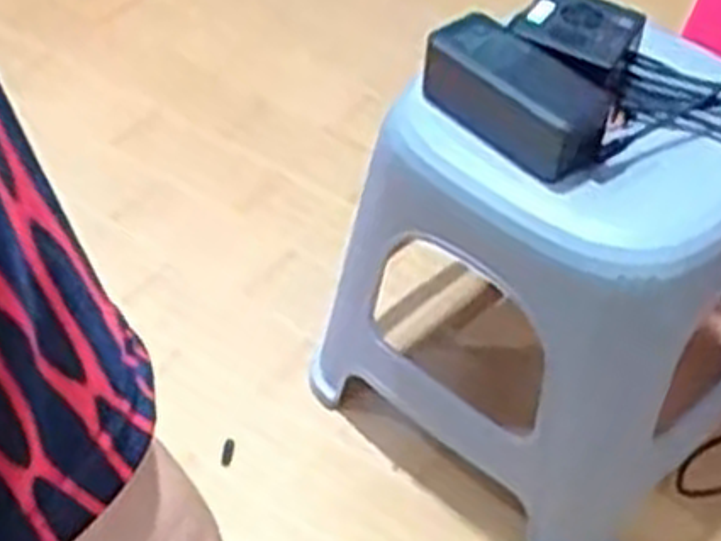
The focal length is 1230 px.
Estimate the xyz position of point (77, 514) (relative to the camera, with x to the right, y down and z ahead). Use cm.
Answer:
(-6.2, 5.4, 26.7)

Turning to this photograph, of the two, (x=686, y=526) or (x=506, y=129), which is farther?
(x=686, y=526)

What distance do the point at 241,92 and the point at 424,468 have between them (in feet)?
1.938

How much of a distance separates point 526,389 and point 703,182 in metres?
0.325

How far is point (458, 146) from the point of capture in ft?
2.831

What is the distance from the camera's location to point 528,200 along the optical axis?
833 mm

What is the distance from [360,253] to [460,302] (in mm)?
206

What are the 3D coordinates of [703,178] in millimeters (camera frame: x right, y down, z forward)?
(236, -63, 858)

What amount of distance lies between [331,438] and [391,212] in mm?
245

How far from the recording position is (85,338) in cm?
25.7

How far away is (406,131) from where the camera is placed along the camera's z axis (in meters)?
0.885

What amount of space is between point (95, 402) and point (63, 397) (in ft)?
0.033

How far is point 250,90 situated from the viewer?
1440mm

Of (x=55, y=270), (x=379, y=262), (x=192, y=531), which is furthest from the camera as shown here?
(x=379, y=262)

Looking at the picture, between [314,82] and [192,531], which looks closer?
[192,531]

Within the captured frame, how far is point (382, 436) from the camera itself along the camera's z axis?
3.435 ft

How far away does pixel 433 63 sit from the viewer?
86.8cm

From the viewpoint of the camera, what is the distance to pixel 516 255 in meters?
0.837

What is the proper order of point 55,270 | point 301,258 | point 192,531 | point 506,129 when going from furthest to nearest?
point 301,258 > point 506,129 > point 192,531 > point 55,270

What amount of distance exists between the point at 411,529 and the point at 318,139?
50.2 centimetres

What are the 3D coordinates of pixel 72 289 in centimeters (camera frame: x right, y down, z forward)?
(-6.0, 0.4, 25.3)

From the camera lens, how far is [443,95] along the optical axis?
869mm

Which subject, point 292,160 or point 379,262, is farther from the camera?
point 292,160
